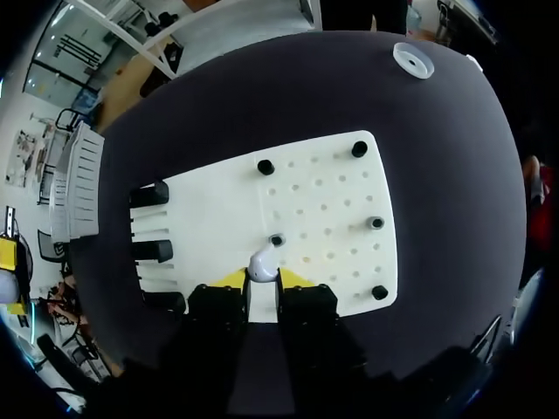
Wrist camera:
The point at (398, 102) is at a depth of 0.140m.
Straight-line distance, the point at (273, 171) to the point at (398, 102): 0.159m.
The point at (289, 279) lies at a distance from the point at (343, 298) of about 0.080m.
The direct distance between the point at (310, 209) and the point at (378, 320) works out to 0.132m.
